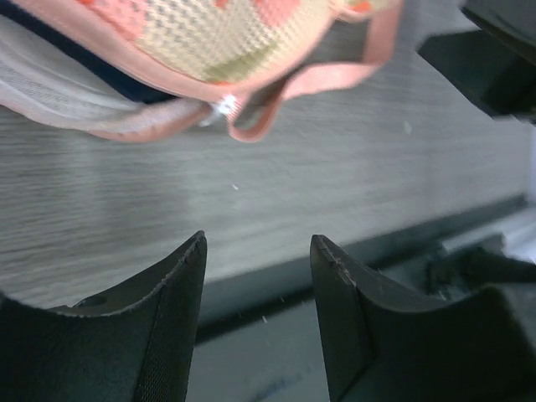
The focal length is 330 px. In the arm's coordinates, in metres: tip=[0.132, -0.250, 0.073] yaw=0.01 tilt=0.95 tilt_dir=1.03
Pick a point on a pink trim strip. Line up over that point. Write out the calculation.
Pink trim strip: at (69, 17)
Spot straight below the gripper: (201, 224)
Gap right in the picture ≈ -0.075 m
Gap up in the picture ≈ 0.066 m
Picture right, in the arm's axes = (cos(yaw), sin(yaw)) = (cos(0.01), sin(0.01)) = (1.000, 0.010)
Picture up, in the arm's axes = (-sin(yaw), cos(yaw)) = (-0.010, 1.000)
Move = gap right × picture right + gap up × picture up = -0.075 × (1.000, 0.010) + 0.066 × (-0.010, 1.000) = (-0.076, 0.065) m
Goal = tip + move = (0.132, -0.250) + (-0.076, 0.065) = (0.056, -0.185) m
Distance to move = √((-0.076)² + 0.065²) = 0.100 m
Lined up to begin with (within 0.02 m)? 0.100 ≥ 0.02, so no
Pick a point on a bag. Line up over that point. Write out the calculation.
Bag: at (213, 52)
Spot straight below the gripper: (201, 224)
Gap right in the picture ≈ -0.033 m, ignoring height (the point only appears right of the landing spot because of the viewpoint)
Gap up in the picture ≈ 0.071 m
Picture right, in the arm's axes = (cos(yaw), sin(yaw)) = (cos(0.01), sin(0.01)) = (1.000, 0.010)
Picture up, in the arm's axes = (-sin(yaw), cos(yaw)) = (-0.010, 1.000)
Move = gap right × picture right + gap up × picture up = -0.033 × (1.000, 0.010) + 0.071 × (-0.010, 1.000) = (-0.034, 0.071) m
Goal = tip + move = (0.132, -0.250) + (-0.034, 0.071) = (0.098, -0.179) m
Distance to move = √((-0.034)² + 0.071²) = 0.079 m
Lined up to begin with (within 0.02 m)? 0.079 ≥ 0.02, so no
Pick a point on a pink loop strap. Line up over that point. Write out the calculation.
Pink loop strap: at (322, 77)
Spot straight below the gripper: (201, 224)
Gap right in the picture ≈ 0.088 m
Gap up in the picture ≈ 0.096 m
Picture right, in the arm's axes = (cos(yaw), sin(yaw)) = (cos(0.01), sin(0.01)) = (1.000, 0.010)
Picture up, in the arm's axes = (-sin(yaw), cos(yaw)) = (-0.010, 1.000)
Move = gap right × picture right + gap up × picture up = 0.088 × (1.000, 0.010) + 0.096 × (-0.010, 1.000) = (0.087, 0.097) m
Goal = tip + move = (0.132, -0.250) + (0.087, 0.097) = (0.219, -0.153) m
Distance to move = √(0.087² + 0.097²) = 0.130 m
Lined up to begin with (within 0.02 m)? 0.130 ≥ 0.02, so no
